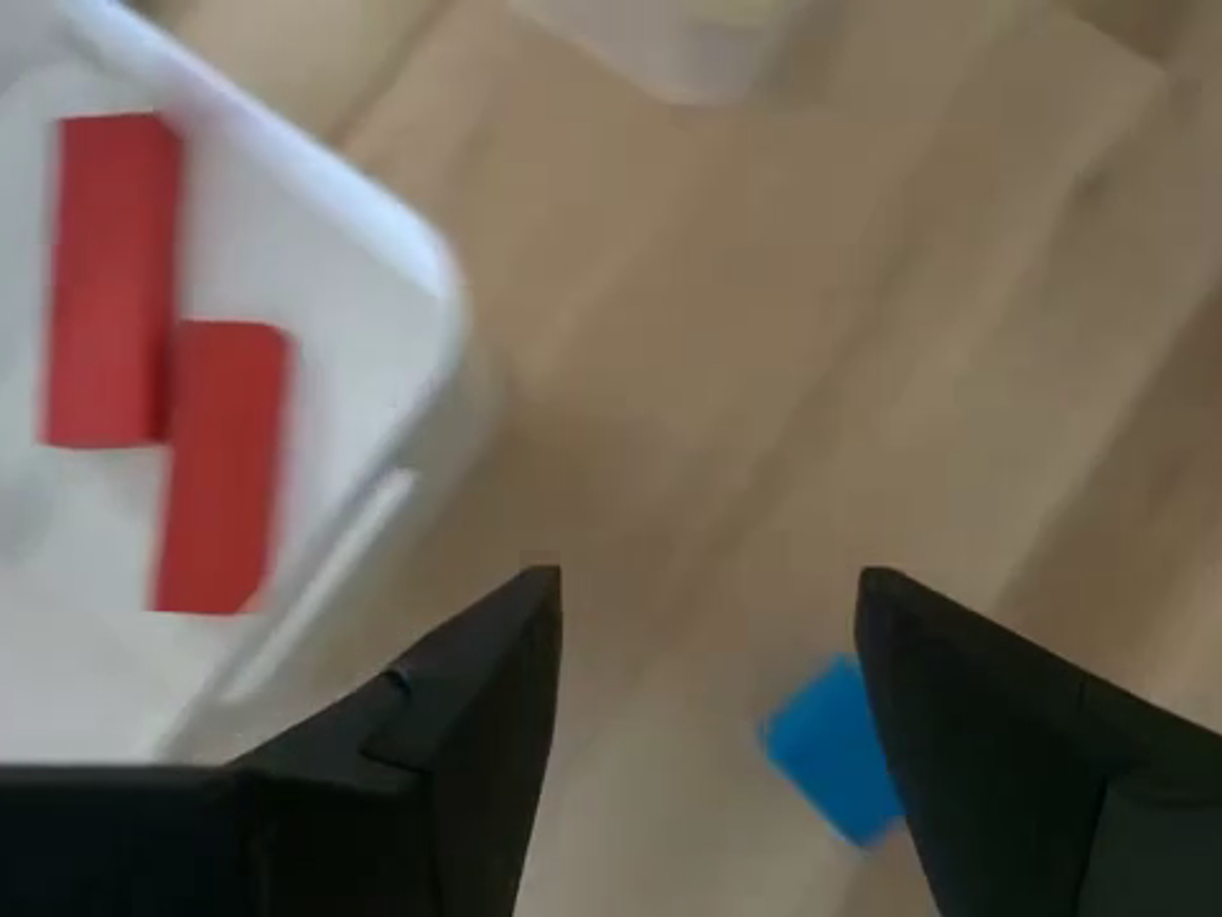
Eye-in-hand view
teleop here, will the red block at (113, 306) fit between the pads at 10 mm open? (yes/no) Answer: No
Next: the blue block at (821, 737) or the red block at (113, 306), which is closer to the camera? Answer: The blue block
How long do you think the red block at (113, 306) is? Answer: 92 mm
